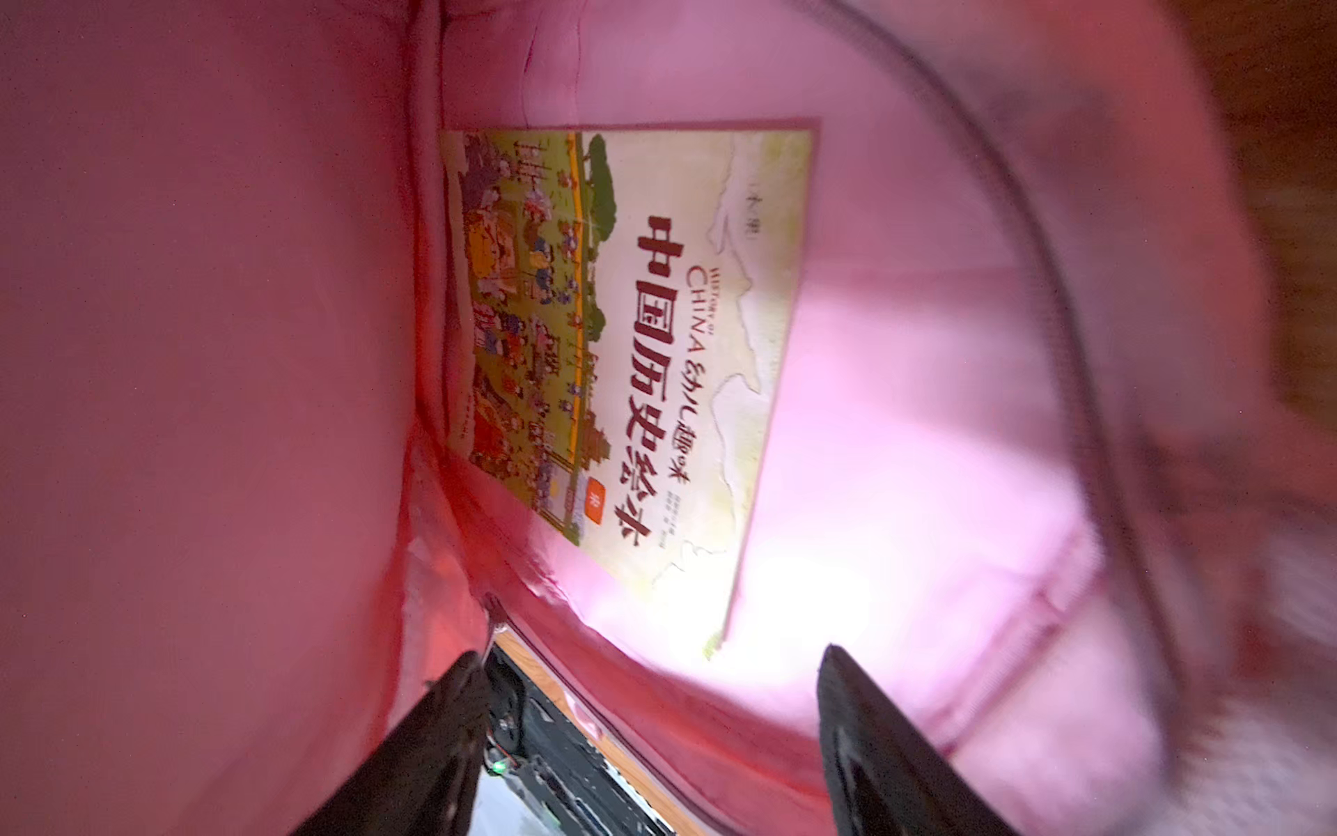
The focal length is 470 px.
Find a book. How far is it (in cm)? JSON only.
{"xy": [629, 239], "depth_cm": 15.8}
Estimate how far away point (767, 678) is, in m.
0.177
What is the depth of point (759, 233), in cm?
12.8
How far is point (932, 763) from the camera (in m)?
0.065
